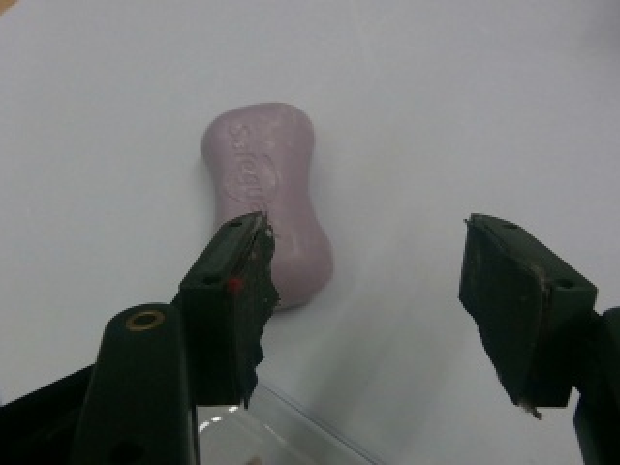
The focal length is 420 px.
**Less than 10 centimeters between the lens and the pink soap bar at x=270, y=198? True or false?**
False.

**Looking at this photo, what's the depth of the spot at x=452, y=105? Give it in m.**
Roughly 0.205 meters from the viewpoint.

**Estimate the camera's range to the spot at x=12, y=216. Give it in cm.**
I'd say 21.7 centimeters.

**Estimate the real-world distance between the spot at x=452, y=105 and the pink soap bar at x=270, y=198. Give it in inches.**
Somewhere around 4.2 inches.

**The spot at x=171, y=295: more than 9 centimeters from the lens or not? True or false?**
True.

